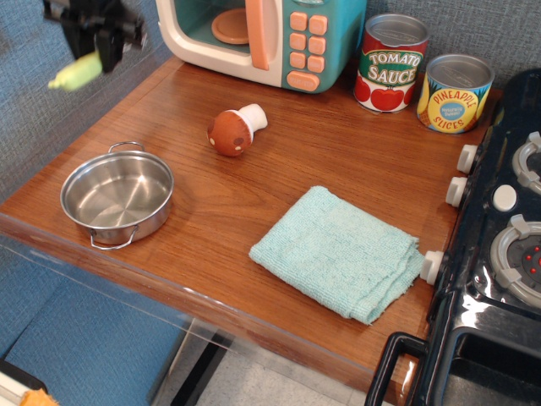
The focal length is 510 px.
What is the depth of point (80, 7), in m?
0.461
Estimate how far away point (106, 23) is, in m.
0.475
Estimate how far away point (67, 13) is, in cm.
47.8
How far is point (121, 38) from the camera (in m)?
0.482
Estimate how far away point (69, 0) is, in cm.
45.9
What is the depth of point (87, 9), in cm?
46.0
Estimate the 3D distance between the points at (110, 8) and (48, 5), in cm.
6.3
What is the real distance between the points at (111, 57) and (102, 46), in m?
0.013
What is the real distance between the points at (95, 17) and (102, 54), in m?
0.038
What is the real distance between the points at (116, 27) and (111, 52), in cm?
2.3
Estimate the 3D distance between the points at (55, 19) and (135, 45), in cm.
8.3
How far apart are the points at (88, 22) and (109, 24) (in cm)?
2.6
